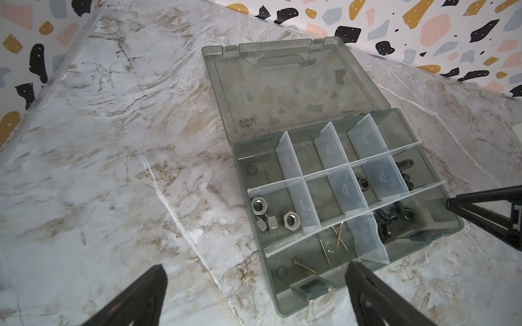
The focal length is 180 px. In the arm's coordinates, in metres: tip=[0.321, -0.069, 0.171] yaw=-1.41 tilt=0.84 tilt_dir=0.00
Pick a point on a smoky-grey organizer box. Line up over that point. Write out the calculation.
Smoky-grey organizer box: pixel (314, 129)
Spot straight below the gripper: (235, 258)
Error right in the image: about 0.114 m
Error up in the image: about 0.170 m
Image right, in the arm's axes = (cos(yaw), sin(yaw)) = (cos(-1.41), sin(-1.41)) = (0.160, -0.987)
Image up, in the arm's axes = (-sin(yaw), cos(yaw)) = (0.987, 0.160)
Move = error right * image right + error up * image up = 0.114 * (0.160, -0.987) + 0.170 * (0.987, 0.160) = (0.186, -0.085) m
Goal = tip + move = (0.321, -0.069) + (0.186, -0.085) = (0.507, -0.154) m
Distance to move = sqrt(0.186^2 + (-0.085)^2) = 0.205 m
Lined up already (within 0.02 m)? 0.205 >= 0.02, so no
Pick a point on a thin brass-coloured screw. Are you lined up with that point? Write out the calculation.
Thin brass-coloured screw: pixel (296, 262)
Spot straight below the gripper: (235, 258)
Error right in the image: about 0.085 m
Error up in the image: about -0.007 m
Image right, in the arm's axes = (cos(yaw), sin(yaw)) = (cos(-1.41), sin(-1.41)) = (0.160, -0.987)
Image up, in the arm's axes = (-sin(yaw), cos(yaw)) = (0.987, 0.160)
Move = error right * image right + error up * image up = 0.085 * (0.160, -0.987) + (-0.007) * (0.987, 0.160) = (0.007, -0.085) m
Goal = tip + move = (0.321, -0.069) + (0.007, -0.085) = (0.328, -0.154) m
Distance to move = sqrt(0.007^2 + (-0.085)^2) = 0.085 m
Lined up (within 0.02 m)? 0.085 >= 0.02, so no
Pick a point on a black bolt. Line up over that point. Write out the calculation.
Black bolt: pixel (405, 164)
Spot straight below the gripper: (235, 258)
Error right in the image: about 0.275 m
Error up in the image: about 0.130 m
Image right, in the arm's axes = (cos(yaw), sin(yaw)) = (cos(-1.41), sin(-1.41)) = (0.160, -0.987)
Image up, in the arm's axes = (-sin(yaw), cos(yaw)) = (0.987, 0.160)
Move = error right * image right + error up * image up = 0.275 * (0.160, -0.987) + 0.130 * (0.987, 0.160) = (0.172, -0.251) m
Goal = tip + move = (0.321, -0.069) + (0.172, -0.251) = (0.493, -0.320) m
Distance to move = sqrt(0.172^2 + (-0.251)^2) = 0.304 m
Lined up already (within 0.02 m)? 0.304 >= 0.02, so no
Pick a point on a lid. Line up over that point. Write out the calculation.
Lid: pixel (285, 85)
Spot straight below the gripper: (235, 258)
Error right in the image: about 0.086 m
Error up in the image: about 0.282 m
Image right, in the arm's axes = (cos(yaw), sin(yaw)) = (cos(-1.41), sin(-1.41)) = (0.160, -0.987)
Image up, in the arm's axes = (-sin(yaw), cos(yaw)) = (0.987, 0.160)
Move = error right * image right + error up * image up = 0.086 * (0.160, -0.987) + 0.282 * (0.987, 0.160) = (0.292, -0.040) m
Goal = tip + move = (0.321, -0.069) + (0.292, -0.040) = (0.613, -0.109) m
Distance to move = sqrt(0.292^2 + (-0.040)^2) = 0.295 m
Lined up already (within 0.02 m)? 0.295 >= 0.02, so no
